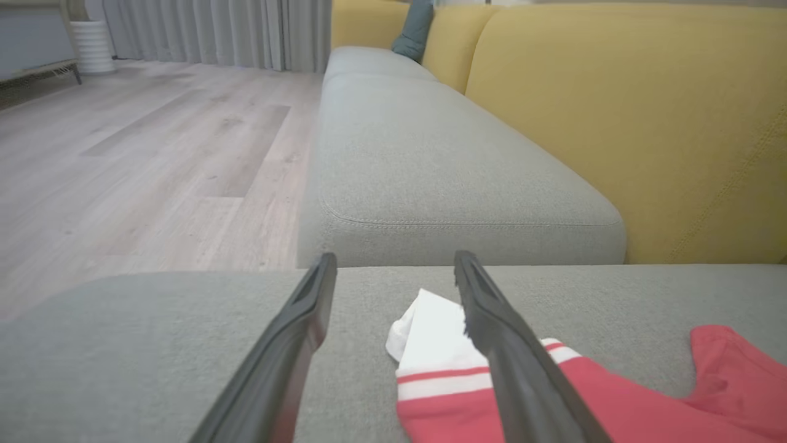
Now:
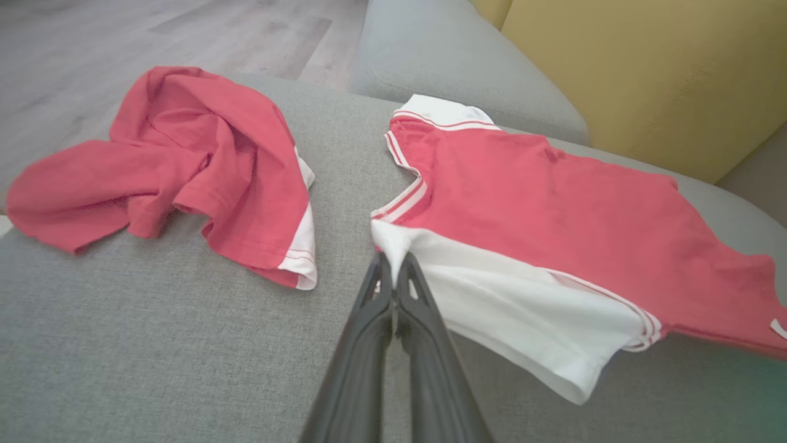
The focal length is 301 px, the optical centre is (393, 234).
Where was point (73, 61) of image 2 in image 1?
out of view
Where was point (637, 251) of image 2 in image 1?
out of view
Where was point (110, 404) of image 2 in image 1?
out of view
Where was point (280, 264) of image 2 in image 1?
out of view
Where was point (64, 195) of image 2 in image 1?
out of view
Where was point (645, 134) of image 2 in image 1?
[707, 218]
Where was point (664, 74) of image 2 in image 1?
[717, 141]
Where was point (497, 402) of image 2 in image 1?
out of view
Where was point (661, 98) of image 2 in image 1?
[719, 172]
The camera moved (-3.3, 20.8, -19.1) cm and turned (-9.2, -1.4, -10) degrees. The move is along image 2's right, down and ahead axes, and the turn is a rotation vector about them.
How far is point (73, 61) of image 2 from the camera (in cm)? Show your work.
Match in image 1: out of view, so can't triangulate
Depth by eye ≈ 100.5 cm
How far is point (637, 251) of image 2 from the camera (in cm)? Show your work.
Match in image 1: out of view, so can't triangulate
Depth by eye ≈ 29.7 cm
